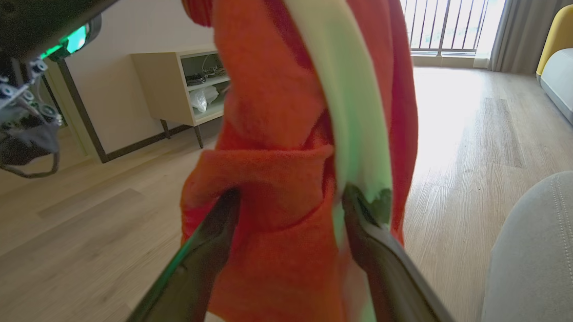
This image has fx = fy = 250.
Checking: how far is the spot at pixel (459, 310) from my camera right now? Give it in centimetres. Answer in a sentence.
The camera sees the spot at pixel (459, 310) at a depth of 57 centimetres.
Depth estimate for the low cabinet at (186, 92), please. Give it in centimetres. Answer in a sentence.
The distance from the camera to the low cabinet at (186, 92) is 126 centimetres.
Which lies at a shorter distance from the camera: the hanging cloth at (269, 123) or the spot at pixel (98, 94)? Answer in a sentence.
Of the hanging cloth at (269, 123) and the spot at pixel (98, 94), the shallower in depth is the hanging cloth at (269, 123).
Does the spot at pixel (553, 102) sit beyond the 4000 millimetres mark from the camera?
nope
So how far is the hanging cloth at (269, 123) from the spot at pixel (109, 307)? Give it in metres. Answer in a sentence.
Measured point to point, the hanging cloth at (269, 123) and the spot at pixel (109, 307) are 0.80 metres apart.
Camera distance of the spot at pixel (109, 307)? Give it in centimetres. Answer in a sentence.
The camera is separated from the spot at pixel (109, 307) by 64 centimetres.
